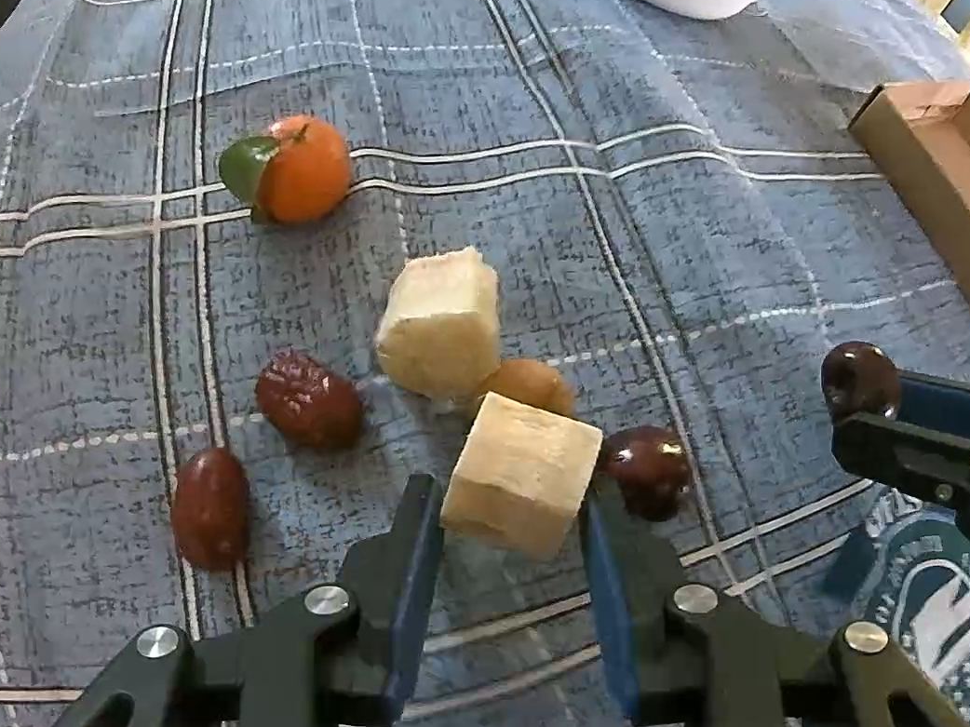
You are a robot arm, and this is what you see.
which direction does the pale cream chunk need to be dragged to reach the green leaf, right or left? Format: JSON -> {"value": "left"}
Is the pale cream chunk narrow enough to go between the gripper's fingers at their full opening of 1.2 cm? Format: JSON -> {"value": false}
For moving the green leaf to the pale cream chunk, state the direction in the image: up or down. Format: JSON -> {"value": "down"}
